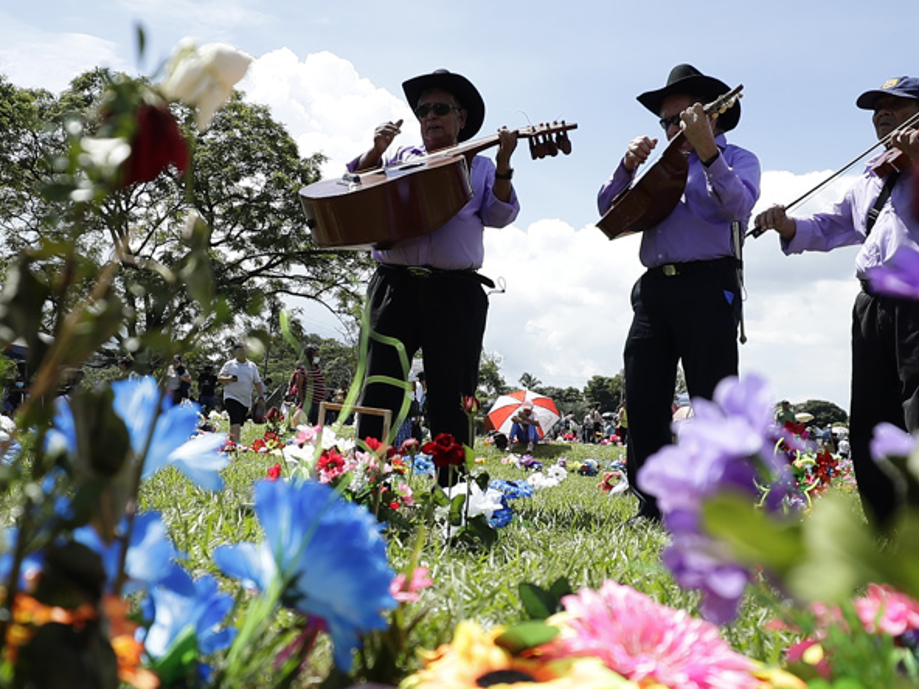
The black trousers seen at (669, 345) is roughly 0.45 m across.
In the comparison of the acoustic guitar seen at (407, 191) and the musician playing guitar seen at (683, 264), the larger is the musician playing guitar.
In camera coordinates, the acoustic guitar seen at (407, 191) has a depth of 4.44 m.
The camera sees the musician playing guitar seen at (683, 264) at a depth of 4.62 m.
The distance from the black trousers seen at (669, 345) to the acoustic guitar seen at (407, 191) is 1.16 m.
